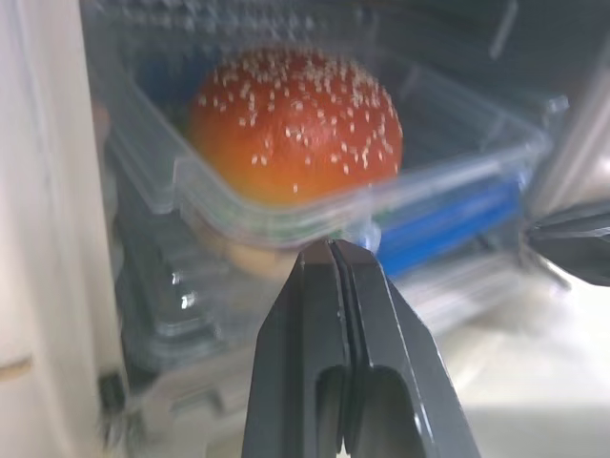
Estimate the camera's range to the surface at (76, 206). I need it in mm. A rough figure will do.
approx. 79 millimeters
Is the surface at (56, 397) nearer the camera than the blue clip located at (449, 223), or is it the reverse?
the surface at (56, 397)
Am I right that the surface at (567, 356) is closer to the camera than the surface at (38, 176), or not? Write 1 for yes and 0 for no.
0
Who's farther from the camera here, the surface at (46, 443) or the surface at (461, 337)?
the surface at (461, 337)
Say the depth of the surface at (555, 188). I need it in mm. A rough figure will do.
approx. 230 millimeters
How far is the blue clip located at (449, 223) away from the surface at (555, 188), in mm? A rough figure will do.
approx. 97 millimeters
